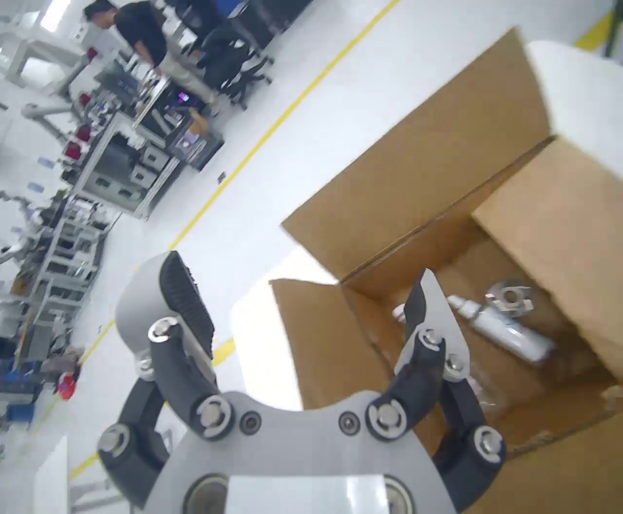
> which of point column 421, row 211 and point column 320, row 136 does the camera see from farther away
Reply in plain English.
It's point column 320, row 136.
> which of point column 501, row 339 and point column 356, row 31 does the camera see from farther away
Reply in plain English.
It's point column 356, row 31.
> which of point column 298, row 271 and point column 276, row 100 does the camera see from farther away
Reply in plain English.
It's point column 276, row 100.
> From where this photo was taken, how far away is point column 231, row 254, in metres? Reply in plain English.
Somewhere near 1.82 m.
